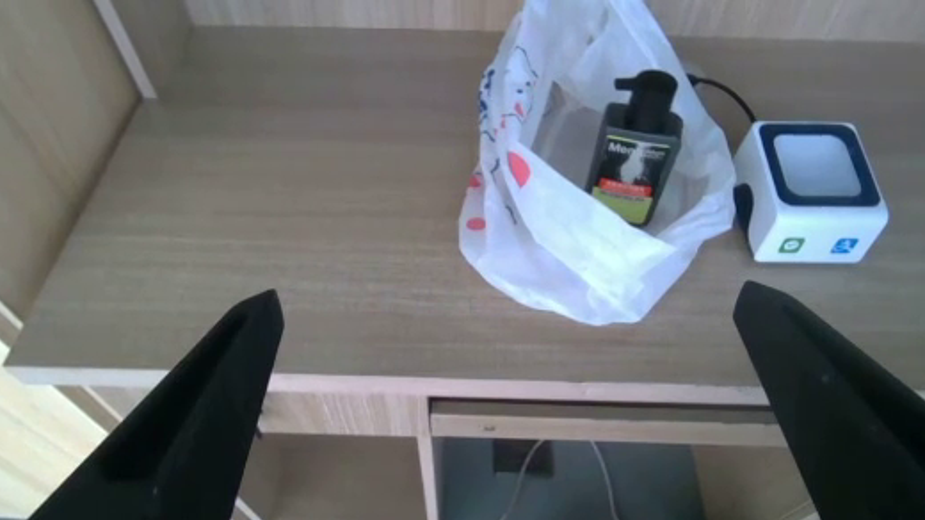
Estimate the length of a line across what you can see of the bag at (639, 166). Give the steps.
Physical size ≈ 20.1 cm
Edge pixels: (480, 142), (733, 181)
Size in pixels = √((733 - 480)² + (181 - 142)²) = 256 px
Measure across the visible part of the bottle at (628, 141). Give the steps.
Physical size ≈ 6.0 cm
Edge pixels: (600, 133), (674, 156)
Size in pixels = √((674 - 600)² + (156 - 133)²) = 77 px
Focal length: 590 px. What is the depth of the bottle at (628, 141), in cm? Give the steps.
Depth = focal length × physical size / size in pixels = 590 × 6.0 / 77 = 46.0 cm
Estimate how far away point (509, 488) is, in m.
1.094
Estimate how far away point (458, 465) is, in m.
1.118
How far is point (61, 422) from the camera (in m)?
0.612
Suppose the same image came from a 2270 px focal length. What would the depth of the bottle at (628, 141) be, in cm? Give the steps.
Depth = focal length × physical size / size in pixels = 2270 × 6.0 / 77 = 176.9 cm
